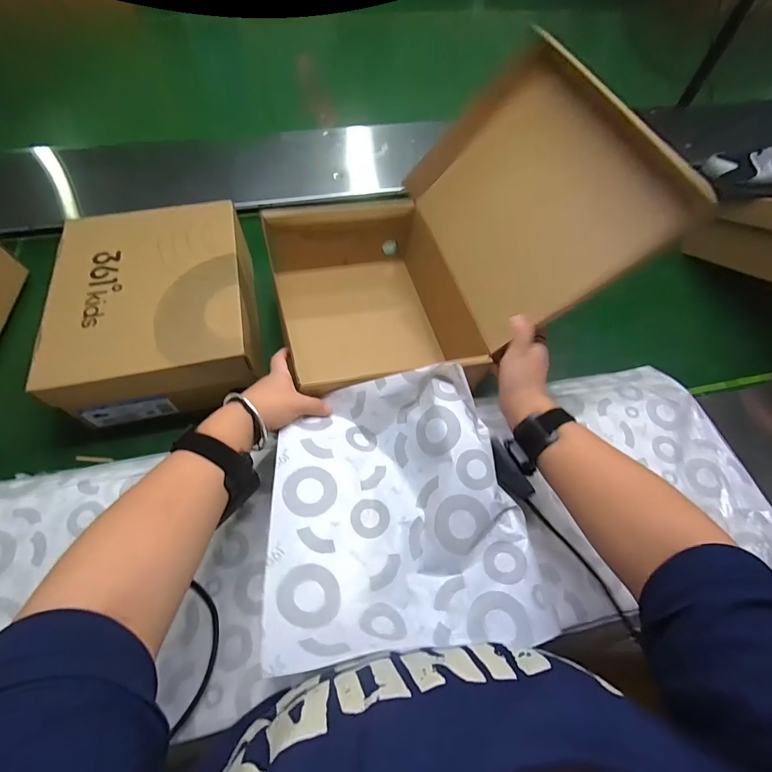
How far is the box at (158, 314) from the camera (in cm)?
55.1
